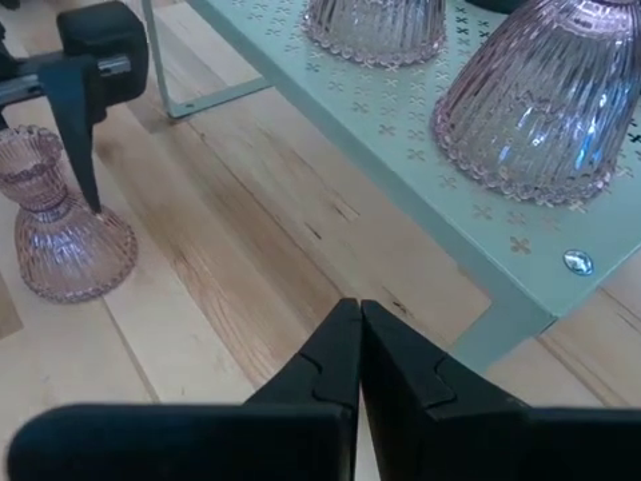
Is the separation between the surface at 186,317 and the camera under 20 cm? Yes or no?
no
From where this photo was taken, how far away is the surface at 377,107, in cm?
17.1 cm
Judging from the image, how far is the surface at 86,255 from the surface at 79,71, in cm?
10.1 cm
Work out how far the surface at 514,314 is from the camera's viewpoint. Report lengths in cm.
13.1 cm
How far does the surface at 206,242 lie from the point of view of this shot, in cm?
29.0 cm
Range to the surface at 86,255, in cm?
25.2 cm
